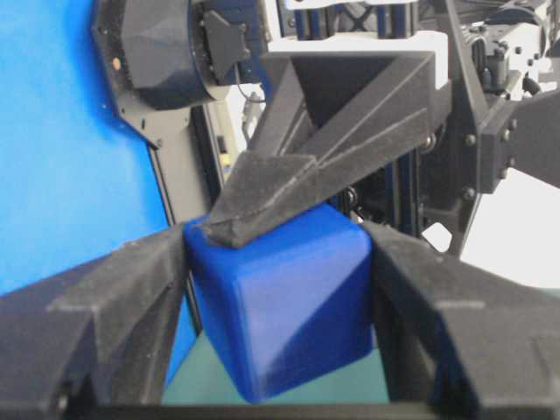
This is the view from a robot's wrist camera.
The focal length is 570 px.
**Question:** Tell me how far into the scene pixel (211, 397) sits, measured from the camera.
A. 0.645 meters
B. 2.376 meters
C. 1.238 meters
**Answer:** A.

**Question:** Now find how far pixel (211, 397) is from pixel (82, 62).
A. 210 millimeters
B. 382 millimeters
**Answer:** B.

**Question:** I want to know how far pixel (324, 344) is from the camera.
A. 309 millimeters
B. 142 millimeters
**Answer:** B.

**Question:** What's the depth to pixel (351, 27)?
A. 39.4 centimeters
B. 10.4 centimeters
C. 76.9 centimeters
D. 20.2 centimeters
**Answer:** D.

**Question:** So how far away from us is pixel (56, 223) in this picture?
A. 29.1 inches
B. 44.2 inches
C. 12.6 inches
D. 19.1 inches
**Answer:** D.

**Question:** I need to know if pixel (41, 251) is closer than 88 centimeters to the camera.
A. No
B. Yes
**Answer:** B.

